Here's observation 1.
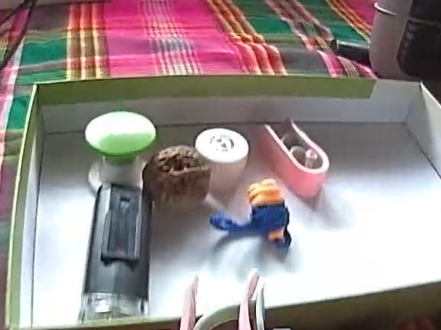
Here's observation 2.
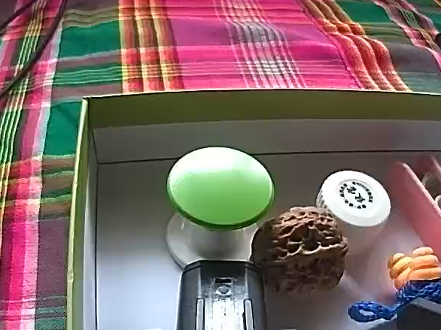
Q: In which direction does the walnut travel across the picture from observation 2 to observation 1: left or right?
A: Left
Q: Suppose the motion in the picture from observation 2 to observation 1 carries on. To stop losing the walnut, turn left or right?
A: Left
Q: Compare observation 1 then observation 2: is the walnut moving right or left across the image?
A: Right
